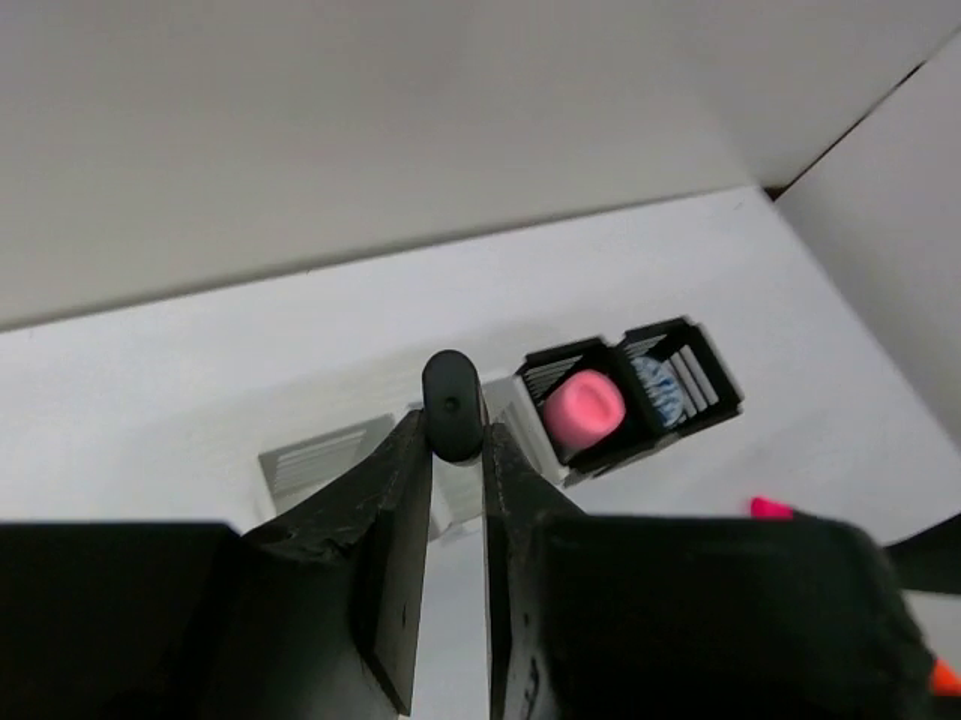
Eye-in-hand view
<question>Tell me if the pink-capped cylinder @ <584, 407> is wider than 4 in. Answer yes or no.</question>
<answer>no</answer>
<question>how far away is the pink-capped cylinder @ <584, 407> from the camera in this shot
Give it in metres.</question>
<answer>Maybe 0.36 m.</answer>
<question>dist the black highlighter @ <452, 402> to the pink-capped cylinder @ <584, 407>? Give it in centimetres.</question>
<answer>Around 24 cm.</answer>
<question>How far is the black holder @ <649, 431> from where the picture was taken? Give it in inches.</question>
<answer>Roughly 16 in from the viewpoint.</answer>
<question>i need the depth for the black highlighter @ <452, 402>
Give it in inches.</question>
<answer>Its depth is about 5 in.</answer>
